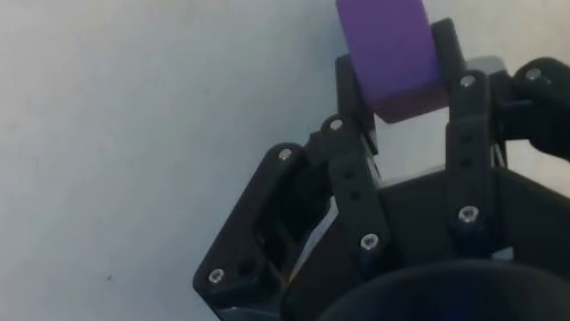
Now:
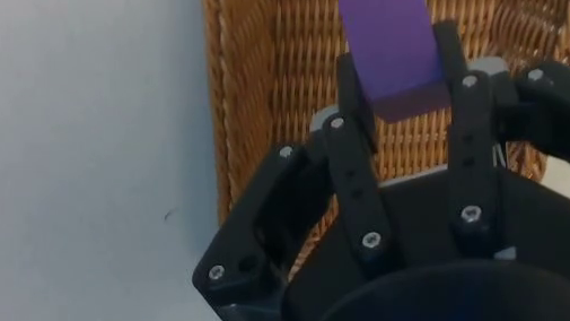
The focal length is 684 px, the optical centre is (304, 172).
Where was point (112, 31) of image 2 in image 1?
out of view
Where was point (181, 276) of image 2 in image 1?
out of view
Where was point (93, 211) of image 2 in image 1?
out of view
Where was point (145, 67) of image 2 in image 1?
out of view
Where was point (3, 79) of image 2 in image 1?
out of view
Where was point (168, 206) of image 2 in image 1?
out of view
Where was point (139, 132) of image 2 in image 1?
out of view
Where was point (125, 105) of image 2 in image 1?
out of view
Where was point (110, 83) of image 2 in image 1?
out of view
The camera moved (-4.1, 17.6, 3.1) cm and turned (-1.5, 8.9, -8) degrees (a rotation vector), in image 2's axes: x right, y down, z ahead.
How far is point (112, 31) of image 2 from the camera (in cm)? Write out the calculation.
Match in image 1: out of view, so can't triangulate
Estimated depth ≈ 41.6 cm
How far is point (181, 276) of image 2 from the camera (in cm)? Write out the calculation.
Match in image 1: out of view, so can't triangulate
Estimated depth ≈ 53.6 cm
